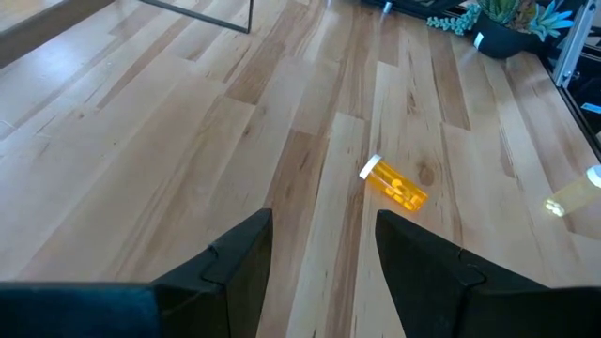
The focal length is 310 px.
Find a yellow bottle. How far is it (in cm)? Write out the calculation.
Pixel: (580, 192)
Endpoints: (571, 184), (585, 203)
Size in the image = sqrt((585 - 571)**2 + (203 - 184)**2) = 24 px
Actual size ~ 2.3 cm
Distance from the camera = focal length * actual size / size in the image = 310 * 2.3 / 24 = 29.7 cm
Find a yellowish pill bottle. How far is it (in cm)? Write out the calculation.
Pixel: (378, 173)
Endpoints: (367, 163), (420, 207)
Size in the image = sqrt((420 - 367)**2 + (207 - 163)**2) = 69 px
Actual size ~ 6.4 cm
Distance from the camera = focal length * actual size / size in the image = 310 * 6.4 / 69 = 28.8 cm
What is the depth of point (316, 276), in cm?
23.7
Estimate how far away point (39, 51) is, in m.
0.327
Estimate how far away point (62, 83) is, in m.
0.306
